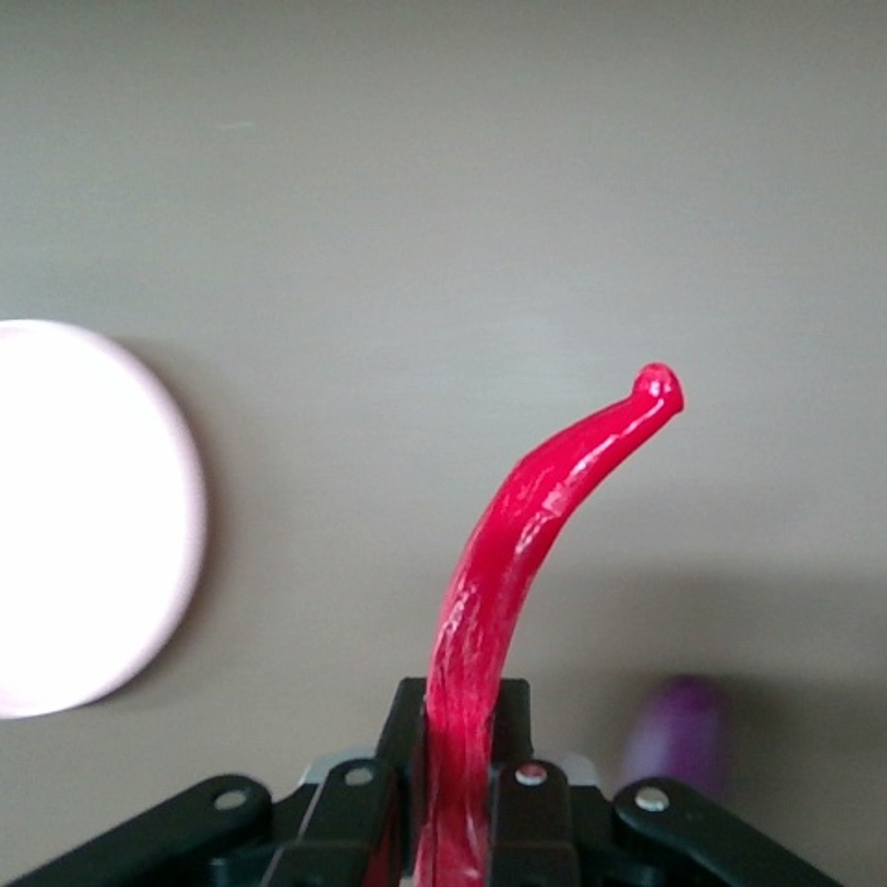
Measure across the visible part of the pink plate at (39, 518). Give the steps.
Physical span ≈ 19.8 cm
Edge pixels: (58, 322), (58, 710)
Span in pixels = 710 − 322 = 388 px
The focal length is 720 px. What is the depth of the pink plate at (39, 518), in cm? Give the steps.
Depth = focal length × physical span ÷ span in pixels = 720 × 19.8 ÷ 388 = 36.7 cm
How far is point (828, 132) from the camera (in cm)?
31.6
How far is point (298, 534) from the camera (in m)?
0.356
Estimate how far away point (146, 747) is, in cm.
36.6
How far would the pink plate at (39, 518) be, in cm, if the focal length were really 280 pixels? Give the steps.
Depth = focal length × physical span ÷ span in pixels = 280 × 19.8 ÷ 388 = 14.3 cm
